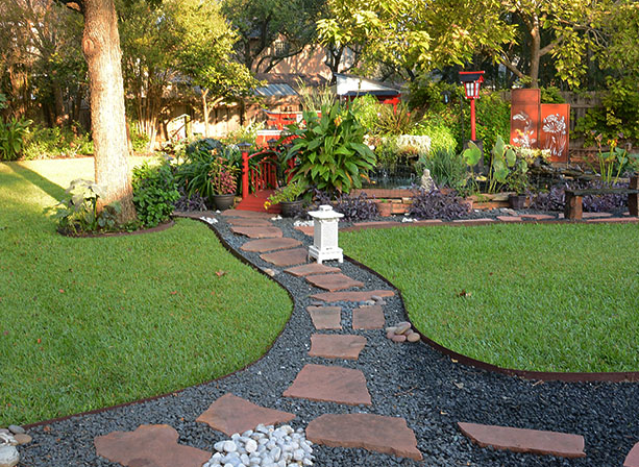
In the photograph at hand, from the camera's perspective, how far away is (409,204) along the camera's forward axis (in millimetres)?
8332

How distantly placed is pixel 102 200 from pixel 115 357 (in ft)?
13.3

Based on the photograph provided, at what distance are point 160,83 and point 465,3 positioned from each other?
453 inches

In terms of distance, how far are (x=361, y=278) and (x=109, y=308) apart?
2068 millimetres

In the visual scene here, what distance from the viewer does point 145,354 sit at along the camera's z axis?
12.5 ft

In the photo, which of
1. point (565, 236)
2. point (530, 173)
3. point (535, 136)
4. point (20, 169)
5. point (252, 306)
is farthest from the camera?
point (20, 169)

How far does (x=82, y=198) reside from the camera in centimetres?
732

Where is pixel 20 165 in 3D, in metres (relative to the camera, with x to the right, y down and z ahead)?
(-6.86, -1.58, 14.91)

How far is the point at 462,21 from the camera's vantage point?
1222 cm

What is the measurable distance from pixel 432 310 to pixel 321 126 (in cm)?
428

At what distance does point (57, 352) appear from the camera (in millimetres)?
3871

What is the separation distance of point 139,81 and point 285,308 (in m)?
16.9

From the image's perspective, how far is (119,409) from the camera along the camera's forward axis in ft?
10.3

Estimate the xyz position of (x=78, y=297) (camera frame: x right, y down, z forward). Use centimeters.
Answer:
(-184, 49, 499)

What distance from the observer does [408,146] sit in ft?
32.4

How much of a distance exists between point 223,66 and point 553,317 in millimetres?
17534

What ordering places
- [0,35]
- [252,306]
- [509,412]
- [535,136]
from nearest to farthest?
1. [509,412]
2. [252,306]
3. [535,136]
4. [0,35]

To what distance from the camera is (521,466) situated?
256cm

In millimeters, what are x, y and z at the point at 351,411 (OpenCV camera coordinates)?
(163, 880, 3158)

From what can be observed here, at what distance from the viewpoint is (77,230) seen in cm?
745

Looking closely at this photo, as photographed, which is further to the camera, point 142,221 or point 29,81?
point 29,81

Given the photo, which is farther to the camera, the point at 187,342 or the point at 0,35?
the point at 0,35

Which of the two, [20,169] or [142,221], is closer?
[142,221]
